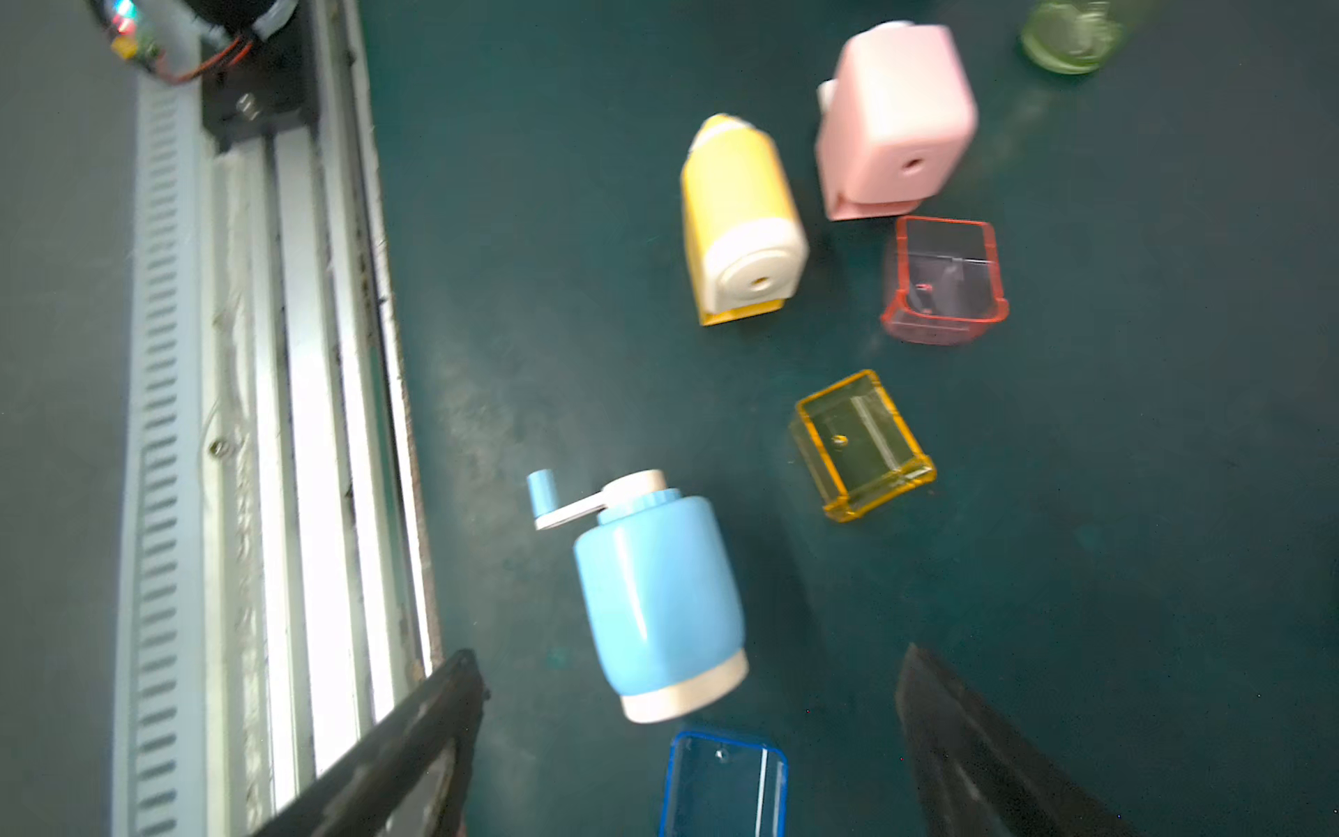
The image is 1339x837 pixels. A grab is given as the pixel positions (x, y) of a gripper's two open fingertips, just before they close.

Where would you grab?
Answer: [[658, 250], [800, 197]]

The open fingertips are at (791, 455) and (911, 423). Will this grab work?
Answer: Yes

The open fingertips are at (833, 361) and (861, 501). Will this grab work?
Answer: No

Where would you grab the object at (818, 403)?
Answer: [[794, 474], [912, 418]]

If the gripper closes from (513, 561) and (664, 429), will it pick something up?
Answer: No

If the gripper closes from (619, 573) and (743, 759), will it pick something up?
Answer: No

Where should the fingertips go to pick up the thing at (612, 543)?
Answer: [[568, 614], [746, 550]]

